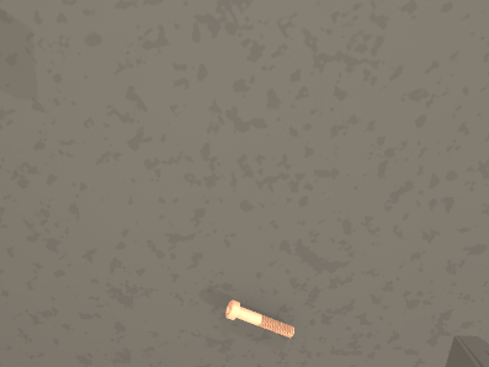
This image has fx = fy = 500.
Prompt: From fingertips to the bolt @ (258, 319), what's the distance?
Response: 64 mm

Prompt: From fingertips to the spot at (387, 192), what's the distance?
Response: 81 mm

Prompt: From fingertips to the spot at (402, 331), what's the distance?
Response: 98 mm

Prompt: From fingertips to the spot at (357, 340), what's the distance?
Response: 90 mm

